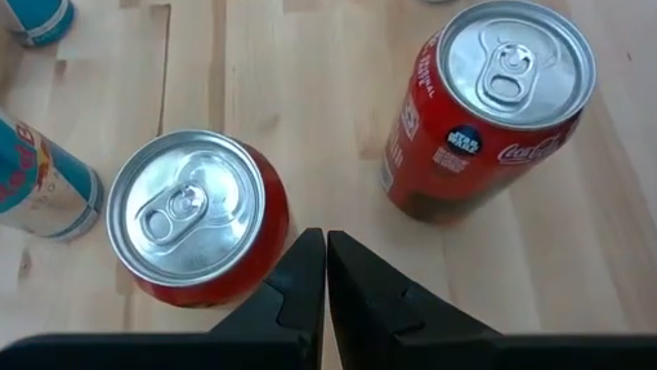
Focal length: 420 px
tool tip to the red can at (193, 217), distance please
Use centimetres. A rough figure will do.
The gap from the gripper tips to the red can at (193, 217) is around 5 centimetres.
